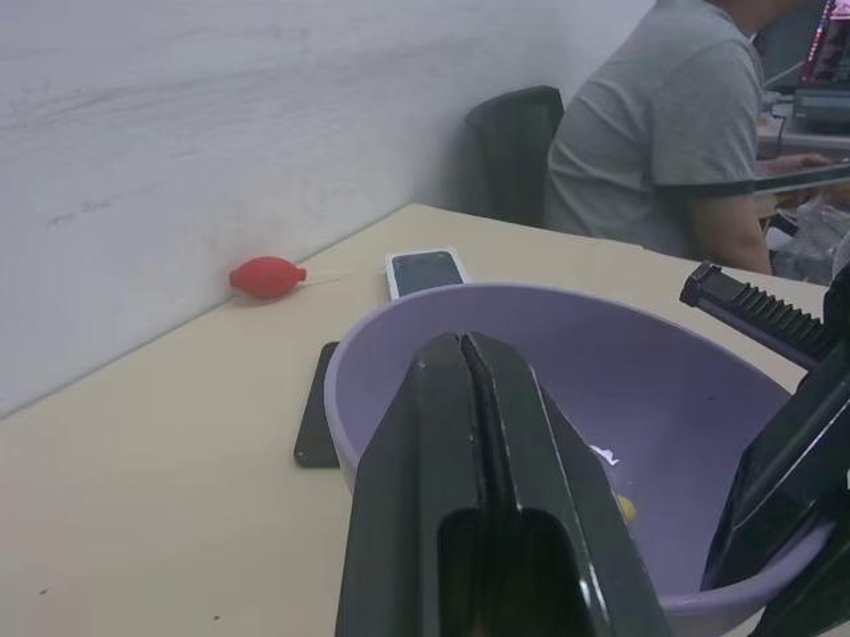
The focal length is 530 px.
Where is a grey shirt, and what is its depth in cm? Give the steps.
Location: (651, 133)
Edges: (570, 102), (755, 142)
Apparent span = sqrt((755 - 570)^2 + (142 - 102)^2) = 189 px
Real span ≈ 29.7 cm
Depth = focal length * real span / apparent span = 530 * 29.7 / 189 = 83.3 cm
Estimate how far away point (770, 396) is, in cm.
19.4
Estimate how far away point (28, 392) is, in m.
0.45
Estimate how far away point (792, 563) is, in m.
0.10
